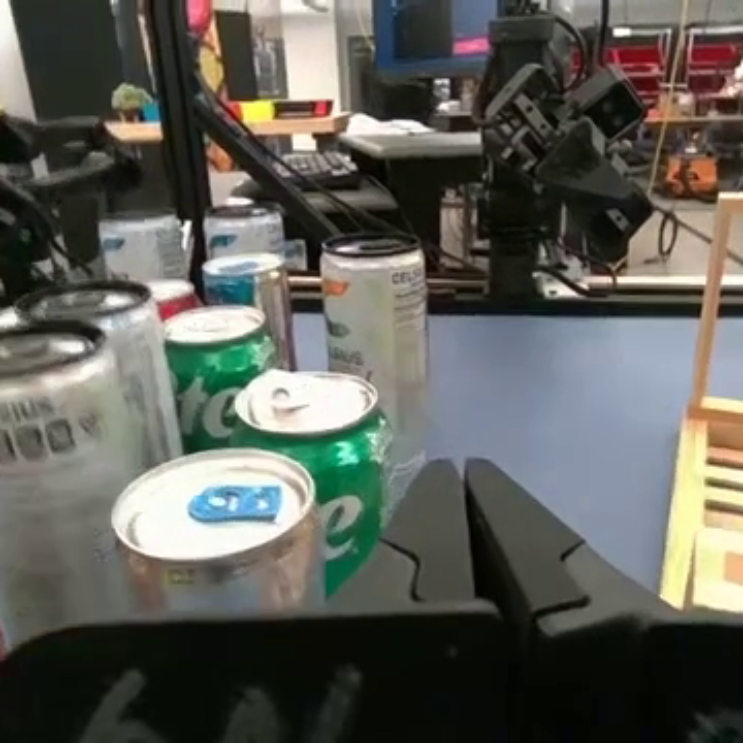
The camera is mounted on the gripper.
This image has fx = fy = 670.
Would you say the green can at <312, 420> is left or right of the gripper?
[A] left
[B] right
A
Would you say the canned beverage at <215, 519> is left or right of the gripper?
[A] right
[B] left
B
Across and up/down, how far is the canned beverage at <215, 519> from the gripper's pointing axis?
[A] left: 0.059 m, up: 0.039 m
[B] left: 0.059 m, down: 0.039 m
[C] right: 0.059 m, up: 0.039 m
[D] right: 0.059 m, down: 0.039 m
B
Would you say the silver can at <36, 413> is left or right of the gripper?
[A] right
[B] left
B
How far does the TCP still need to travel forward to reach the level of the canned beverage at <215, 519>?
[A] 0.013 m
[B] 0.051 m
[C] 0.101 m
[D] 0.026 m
B
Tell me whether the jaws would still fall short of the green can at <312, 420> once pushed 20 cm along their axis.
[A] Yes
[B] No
B
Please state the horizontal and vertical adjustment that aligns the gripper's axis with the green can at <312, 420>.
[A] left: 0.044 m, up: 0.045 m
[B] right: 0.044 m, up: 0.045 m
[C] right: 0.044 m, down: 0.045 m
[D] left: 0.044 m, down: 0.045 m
D
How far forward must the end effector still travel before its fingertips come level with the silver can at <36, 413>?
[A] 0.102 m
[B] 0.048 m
A
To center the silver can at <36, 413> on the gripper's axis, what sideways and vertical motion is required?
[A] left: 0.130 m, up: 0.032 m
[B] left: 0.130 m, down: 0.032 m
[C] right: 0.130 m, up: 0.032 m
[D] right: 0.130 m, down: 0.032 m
B
